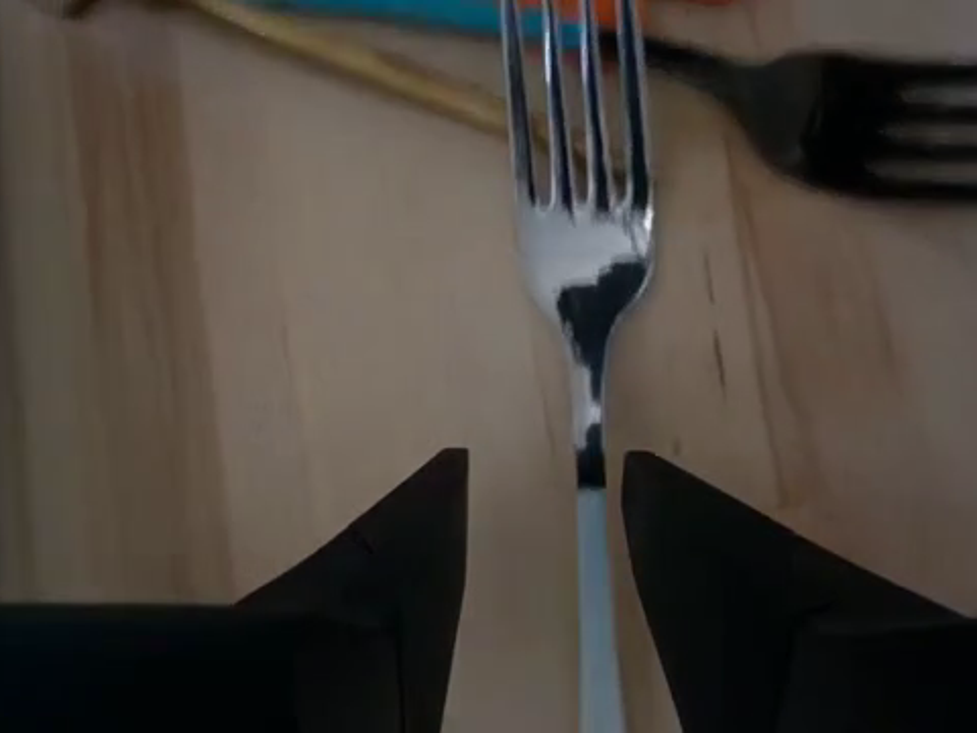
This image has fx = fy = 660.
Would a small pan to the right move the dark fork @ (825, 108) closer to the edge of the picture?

no

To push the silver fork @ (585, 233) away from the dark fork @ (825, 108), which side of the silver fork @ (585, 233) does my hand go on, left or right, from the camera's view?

right

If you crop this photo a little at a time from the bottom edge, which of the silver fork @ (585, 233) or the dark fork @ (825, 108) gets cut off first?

the silver fork

